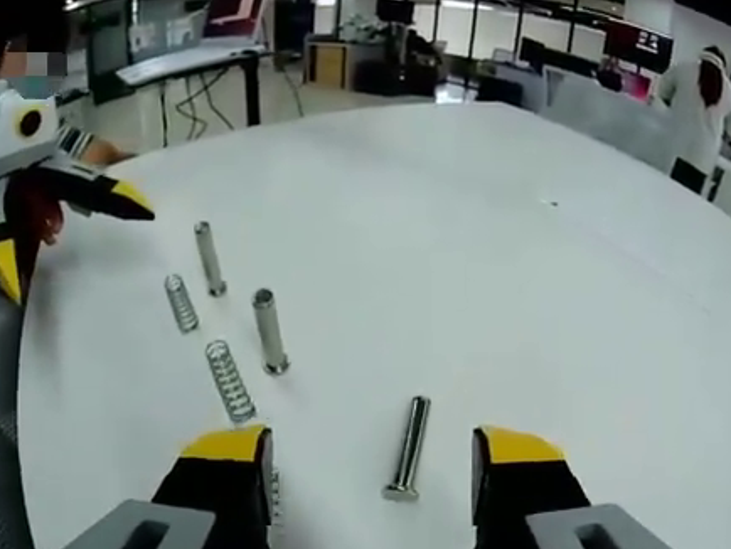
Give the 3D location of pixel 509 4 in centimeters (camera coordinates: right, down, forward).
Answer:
(211.4, -392.9, 376.4)

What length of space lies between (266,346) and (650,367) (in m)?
0.283

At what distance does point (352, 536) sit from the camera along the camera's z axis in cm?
13.1

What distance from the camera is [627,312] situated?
0.258 meters

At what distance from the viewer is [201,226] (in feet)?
0.730

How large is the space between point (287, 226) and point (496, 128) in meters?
0.582

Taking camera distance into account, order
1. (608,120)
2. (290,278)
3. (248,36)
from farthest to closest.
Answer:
1. (608,120)
2. (248,36)
3. (290,278)

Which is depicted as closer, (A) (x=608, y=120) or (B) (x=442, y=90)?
(A) (x=608, y=120)

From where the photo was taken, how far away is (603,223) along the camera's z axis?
1.295 ft

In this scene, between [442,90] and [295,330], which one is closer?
[295,330]

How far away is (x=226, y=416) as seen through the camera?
178 millimetres

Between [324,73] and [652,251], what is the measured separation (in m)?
4.992

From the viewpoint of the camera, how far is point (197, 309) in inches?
9.56

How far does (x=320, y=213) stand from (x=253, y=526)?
1.035 ft

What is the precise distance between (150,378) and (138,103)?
4.736 meters

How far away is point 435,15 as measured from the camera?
4.456 m

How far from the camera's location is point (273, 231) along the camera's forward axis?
0.328 m

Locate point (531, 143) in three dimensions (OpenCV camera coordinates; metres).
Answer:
(0.343, -0.270, 0.646)

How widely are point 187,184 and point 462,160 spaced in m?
0.395

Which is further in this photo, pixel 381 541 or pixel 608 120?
pixel 608 120

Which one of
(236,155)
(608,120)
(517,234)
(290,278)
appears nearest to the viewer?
(290,278)

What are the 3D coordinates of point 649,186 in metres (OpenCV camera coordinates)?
(0.618, -0.194, 0.577)

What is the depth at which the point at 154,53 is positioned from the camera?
3621mm
